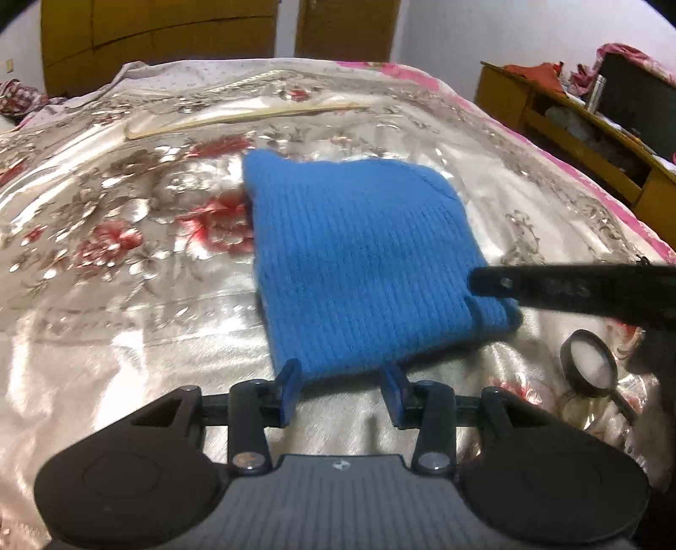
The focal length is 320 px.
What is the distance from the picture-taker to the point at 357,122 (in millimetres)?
454

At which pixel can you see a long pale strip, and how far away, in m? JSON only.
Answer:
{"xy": [237, 118], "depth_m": 0.470}

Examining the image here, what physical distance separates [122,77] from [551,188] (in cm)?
120.9

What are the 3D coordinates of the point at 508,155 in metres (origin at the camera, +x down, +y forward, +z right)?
(-0.268, 0.508, 0.328)

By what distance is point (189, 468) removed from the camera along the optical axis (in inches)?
2.07

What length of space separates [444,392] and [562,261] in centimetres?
32.7

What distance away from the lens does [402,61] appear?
2.33 meters

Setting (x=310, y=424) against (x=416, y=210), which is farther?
(x=416, y=210)

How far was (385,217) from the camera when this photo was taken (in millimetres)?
229

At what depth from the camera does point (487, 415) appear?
0.08 meters

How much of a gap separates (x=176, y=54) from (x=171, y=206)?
2010 mm

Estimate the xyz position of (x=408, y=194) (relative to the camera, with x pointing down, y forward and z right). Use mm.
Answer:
(-84, 256, 59)

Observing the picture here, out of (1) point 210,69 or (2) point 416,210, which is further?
(1) point 210,69

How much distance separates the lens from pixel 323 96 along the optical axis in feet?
1.82

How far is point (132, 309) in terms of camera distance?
0.666ft

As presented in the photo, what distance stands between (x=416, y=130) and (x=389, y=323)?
15.85 inches

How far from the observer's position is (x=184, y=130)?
435 mm

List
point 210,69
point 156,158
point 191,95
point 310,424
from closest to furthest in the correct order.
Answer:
1. point 310,424
2. point 156,158
3. point 191,95
4. point 210,69

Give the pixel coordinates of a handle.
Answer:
(624, 407)
